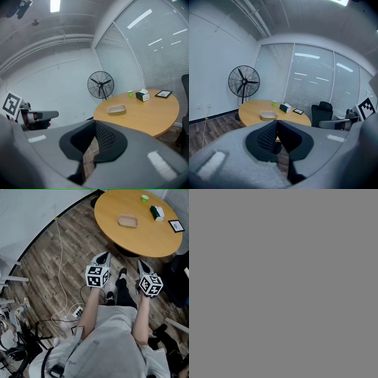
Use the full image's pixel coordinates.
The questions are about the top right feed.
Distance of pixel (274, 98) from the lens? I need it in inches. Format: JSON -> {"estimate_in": 55}
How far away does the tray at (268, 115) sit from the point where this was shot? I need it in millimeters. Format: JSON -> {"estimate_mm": 537}
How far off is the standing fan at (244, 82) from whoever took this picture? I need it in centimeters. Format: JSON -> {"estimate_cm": 106}
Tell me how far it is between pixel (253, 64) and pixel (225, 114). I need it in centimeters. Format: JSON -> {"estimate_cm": 172}
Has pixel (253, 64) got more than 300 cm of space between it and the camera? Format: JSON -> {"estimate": false}
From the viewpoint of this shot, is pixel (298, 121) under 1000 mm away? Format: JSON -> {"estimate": true}
